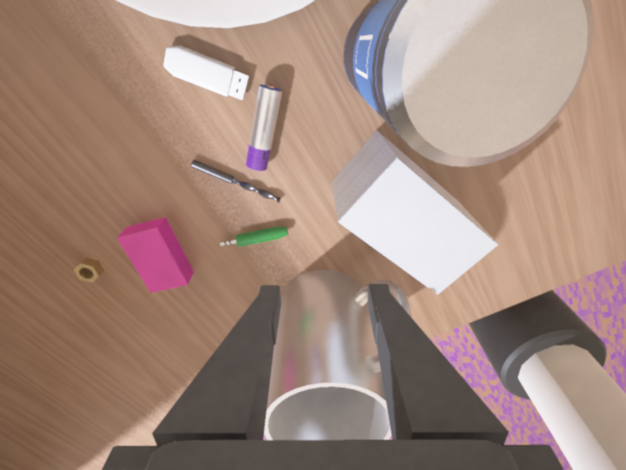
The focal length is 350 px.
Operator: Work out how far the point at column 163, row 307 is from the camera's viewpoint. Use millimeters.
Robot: 296 millimeters, roughly.
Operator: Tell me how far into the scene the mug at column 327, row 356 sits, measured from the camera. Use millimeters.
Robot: 202 millimeters, roughly.
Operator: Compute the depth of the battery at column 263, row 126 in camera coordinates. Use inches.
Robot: It's about 8.3 inches away.
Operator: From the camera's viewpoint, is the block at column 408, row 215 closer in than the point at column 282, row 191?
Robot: yes
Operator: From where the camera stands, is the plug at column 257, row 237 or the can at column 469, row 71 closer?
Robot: The can is the nearer one.
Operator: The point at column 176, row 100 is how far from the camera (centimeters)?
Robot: It's about 21.6 centimeters away.
